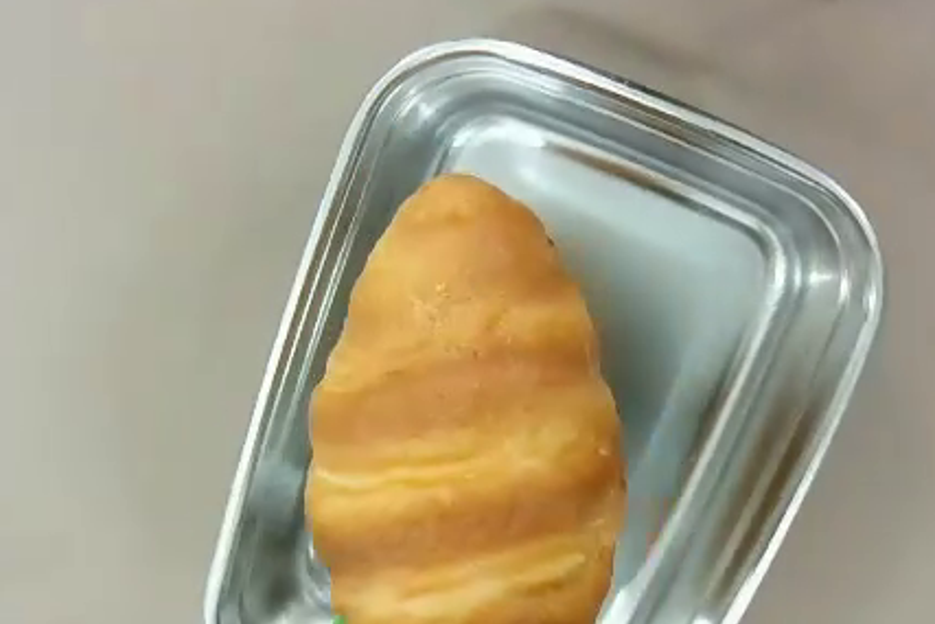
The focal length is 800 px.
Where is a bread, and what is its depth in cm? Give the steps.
Pixel: (467, 487)
Endpoints: (308, 507), (618, 525)
Span in pixels = √((618 - 308)² + (525 - 507)²) = 311 px
Real span ≈ 4.6 cm
Depth = focal length · real span / span in pixels = 800 · 4.6 / 311 = 11.8 cm
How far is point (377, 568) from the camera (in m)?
0.11
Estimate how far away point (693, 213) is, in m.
0.21
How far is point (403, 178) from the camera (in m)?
0.21
